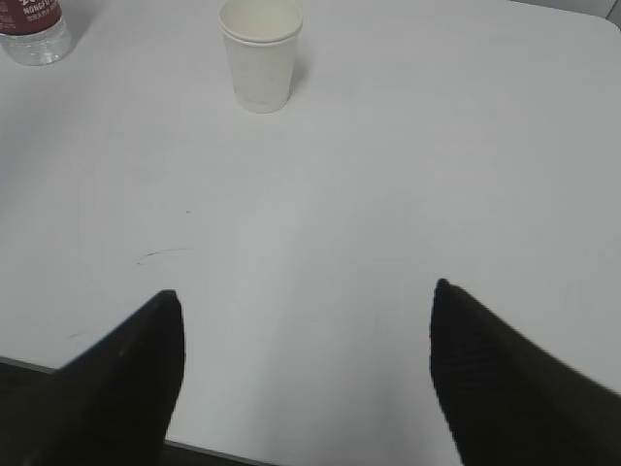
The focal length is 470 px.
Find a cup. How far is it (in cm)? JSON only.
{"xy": [259, 28], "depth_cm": 45.1}
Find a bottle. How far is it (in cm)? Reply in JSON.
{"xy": [35, 36], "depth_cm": 45.5}
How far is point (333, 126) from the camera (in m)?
0.465
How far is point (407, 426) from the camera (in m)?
0.303
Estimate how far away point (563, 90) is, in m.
0.528
